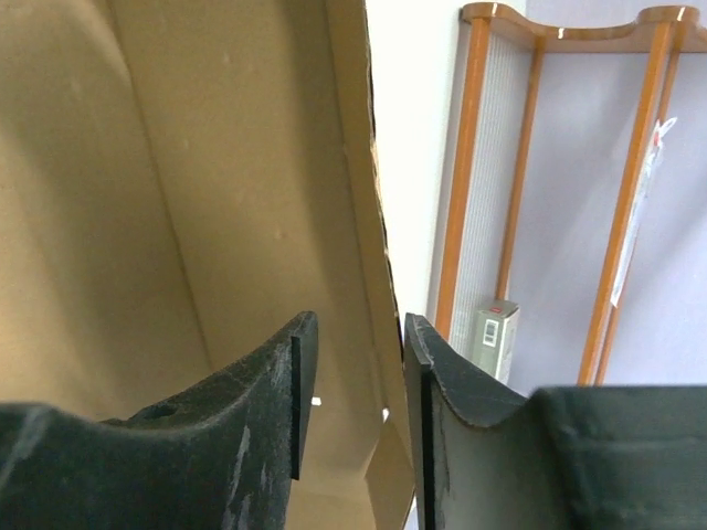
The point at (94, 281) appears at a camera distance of 20.5 centimetres.
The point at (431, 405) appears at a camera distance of 7.4 centimetres.
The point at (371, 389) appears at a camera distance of 18.4 centimetres.
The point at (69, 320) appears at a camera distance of 20.0 centimetres.
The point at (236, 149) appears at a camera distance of 18.0 centimetres.
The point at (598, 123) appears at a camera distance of 53.3 centimetres.
